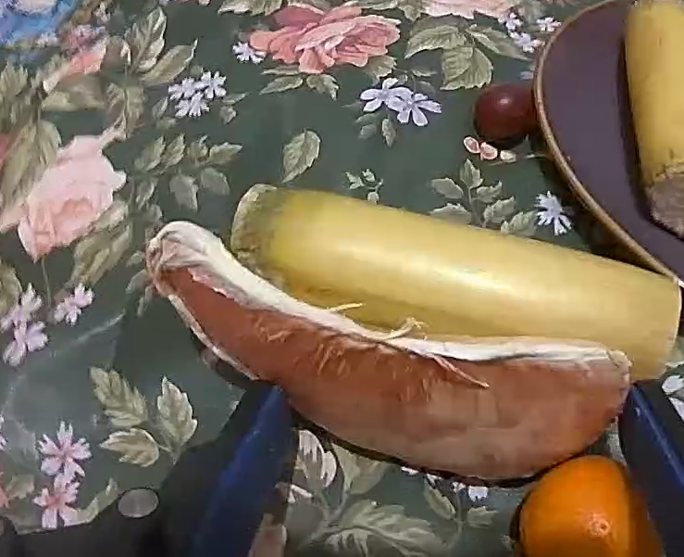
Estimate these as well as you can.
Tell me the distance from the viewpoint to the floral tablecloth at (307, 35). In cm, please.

Estimated at 22.7 centimeters.

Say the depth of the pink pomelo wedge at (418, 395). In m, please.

It's 0.111 meters away.

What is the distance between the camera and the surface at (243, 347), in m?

Roughly 0.118 meters from the viewpoint.

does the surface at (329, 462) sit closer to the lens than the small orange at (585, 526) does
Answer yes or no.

No.

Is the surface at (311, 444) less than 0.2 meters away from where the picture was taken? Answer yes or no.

Yes.

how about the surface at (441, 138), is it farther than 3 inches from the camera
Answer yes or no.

Yes.

